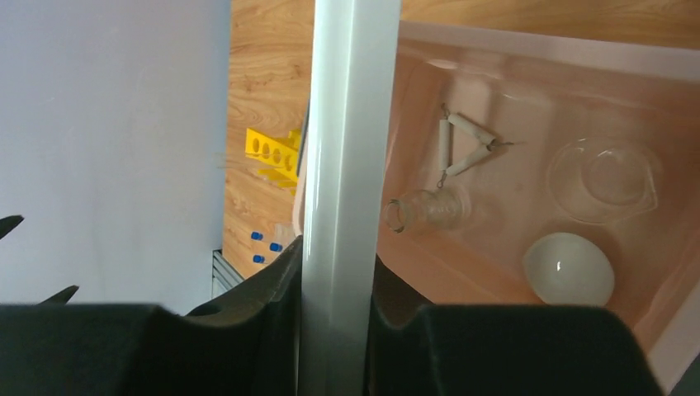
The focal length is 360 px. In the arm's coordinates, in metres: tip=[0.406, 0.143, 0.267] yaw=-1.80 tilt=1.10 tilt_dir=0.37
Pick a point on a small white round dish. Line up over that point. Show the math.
Small white round dish: pixel (569, 274)
Where the gripper would land: (548, 211)
Gap right in the image ≈ 0.025 m
Gap up in the image ≈ -0.049 m
Image right, in the arm's axes = (cos(yaw), sin(yaw)) = (cos(-1.80), sin(-1.80)) = (-0.227, -0.974)
Image up, in the arm's axes = (-sin(yaw), cos(yaw)) = (0.974, -0.227)
Move = gap right * image right + gap up * image up = 0.025 * (-0.227, -0.974) + (-0.049) * (0.974, -0.227) = (-0.053, -0.013) m
New position = tip + move = (0.406, 0.143) + (-0.053, -0.013) = (0.353, 0.130) m
Length of the move = sqrt((-0.053)^2 + (-0.013)^2) = 0.055 m
Already lined up (within 0.02 m)? 0.055 >= 0.02, so no
